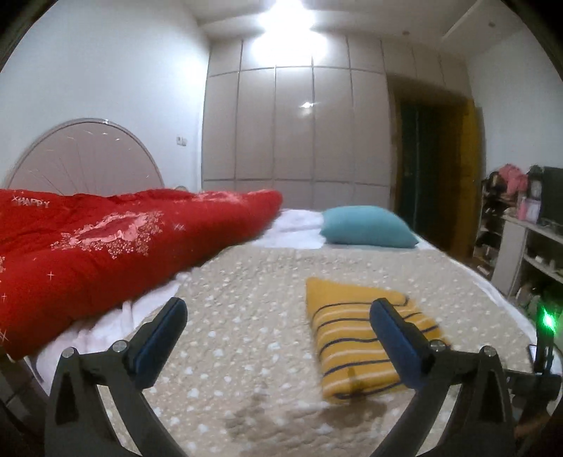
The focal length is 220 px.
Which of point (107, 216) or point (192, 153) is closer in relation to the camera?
point (107, 216)

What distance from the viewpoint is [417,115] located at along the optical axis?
2.466m

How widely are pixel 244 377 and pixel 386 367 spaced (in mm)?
195

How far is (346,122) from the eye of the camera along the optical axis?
77.86 inches

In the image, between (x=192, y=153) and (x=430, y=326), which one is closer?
(x=430, y=326)

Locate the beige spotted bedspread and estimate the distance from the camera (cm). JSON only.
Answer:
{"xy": [253, 288], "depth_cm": 51.9}

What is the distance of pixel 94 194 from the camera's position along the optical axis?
0.949m

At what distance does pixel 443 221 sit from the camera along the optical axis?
8.381 feet

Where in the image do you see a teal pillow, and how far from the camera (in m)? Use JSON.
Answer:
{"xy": [366, 227], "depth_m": 0.825}

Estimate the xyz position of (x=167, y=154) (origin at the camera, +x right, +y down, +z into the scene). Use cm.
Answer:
(-102.9, -75.3, 171.8)

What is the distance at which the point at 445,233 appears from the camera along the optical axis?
248.7 centimetres

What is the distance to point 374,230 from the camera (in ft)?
2.673

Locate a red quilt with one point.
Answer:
[88,253]

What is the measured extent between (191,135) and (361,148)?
6.017 feet

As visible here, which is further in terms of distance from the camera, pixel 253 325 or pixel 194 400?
pixel 253 325

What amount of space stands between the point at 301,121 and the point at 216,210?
1.782 metres

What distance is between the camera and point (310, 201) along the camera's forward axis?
2265 mm

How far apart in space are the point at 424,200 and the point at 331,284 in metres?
3.293

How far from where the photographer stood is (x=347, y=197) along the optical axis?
2.189m

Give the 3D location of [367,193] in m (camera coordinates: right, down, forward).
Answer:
(0.944, -0.446, 2.143)
